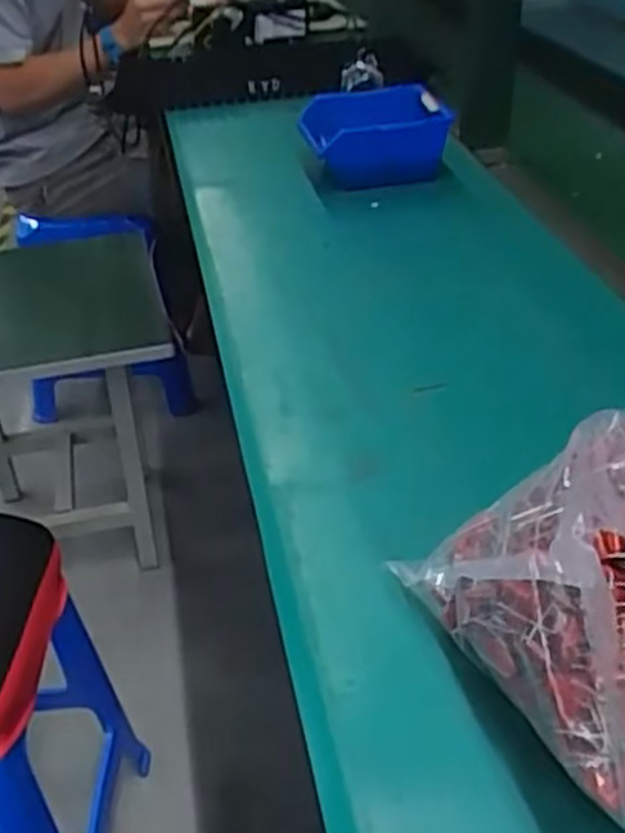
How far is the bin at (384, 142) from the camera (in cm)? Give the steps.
Edges: (301, 134), (453, 116)
True size: about 15.9 cm
Apparent size = sqrt((453 - 301)^2 + (134 - 116)^2) = 153 px
Focal length: about 890 px
Depth = focal length * true size / apparent size = 890 * 15.9 / 153 = 92.5 cm
